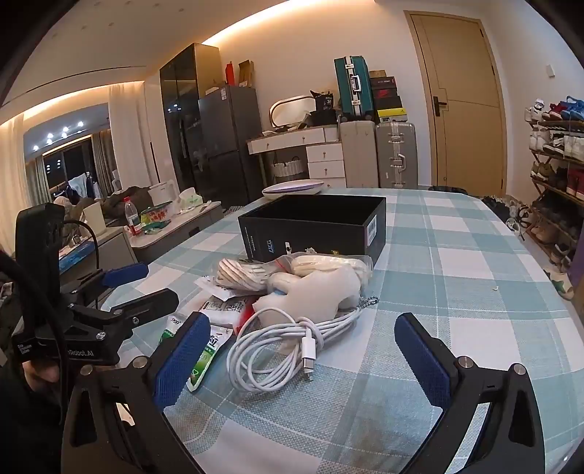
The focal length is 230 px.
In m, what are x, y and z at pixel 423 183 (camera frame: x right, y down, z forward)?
(1.282, -0.738, 2.070)

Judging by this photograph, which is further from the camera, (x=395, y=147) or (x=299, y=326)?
(x=395, y=147)

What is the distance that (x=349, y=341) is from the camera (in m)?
0.183

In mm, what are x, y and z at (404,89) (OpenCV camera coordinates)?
(1013, -1633, 1622)

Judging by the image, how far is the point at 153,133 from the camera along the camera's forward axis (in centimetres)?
251.0

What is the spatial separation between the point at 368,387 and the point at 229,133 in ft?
8.292

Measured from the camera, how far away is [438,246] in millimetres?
303

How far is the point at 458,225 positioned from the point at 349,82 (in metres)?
1.809

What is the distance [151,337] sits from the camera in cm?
20.4

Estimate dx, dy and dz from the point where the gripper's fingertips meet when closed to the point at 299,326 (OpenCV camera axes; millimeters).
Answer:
(-3, 19, 35)

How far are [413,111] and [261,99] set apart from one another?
1.729m

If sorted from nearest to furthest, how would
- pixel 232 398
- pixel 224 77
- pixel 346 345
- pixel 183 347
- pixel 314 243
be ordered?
1. pixel 183 347
2. pixel 232 398
3. pixel 346 345
4. pixel 314 243
5. pixel 224 77

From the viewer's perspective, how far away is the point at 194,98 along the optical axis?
2087 millimetres

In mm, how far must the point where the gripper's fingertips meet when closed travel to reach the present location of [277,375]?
55

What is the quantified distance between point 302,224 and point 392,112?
1910 mm

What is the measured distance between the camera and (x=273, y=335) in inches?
6.14

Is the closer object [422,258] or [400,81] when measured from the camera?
[422,258]

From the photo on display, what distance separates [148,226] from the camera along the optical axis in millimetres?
1035

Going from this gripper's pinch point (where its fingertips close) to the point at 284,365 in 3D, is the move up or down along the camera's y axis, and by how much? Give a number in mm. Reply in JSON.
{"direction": "down", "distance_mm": 46}

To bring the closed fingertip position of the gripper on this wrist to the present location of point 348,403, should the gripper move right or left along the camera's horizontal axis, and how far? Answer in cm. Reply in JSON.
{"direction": "right", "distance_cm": 3.0}

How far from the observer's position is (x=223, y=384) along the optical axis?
0.153m

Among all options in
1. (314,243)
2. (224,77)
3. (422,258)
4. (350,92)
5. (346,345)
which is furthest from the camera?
(224,77)

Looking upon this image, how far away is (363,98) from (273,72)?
4.065 ft

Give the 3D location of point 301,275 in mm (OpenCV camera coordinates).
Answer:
(-1, 21, 206)

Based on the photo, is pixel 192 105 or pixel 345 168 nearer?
pixel 345 168

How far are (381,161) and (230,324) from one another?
1.894 meters

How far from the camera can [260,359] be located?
0.578 ft
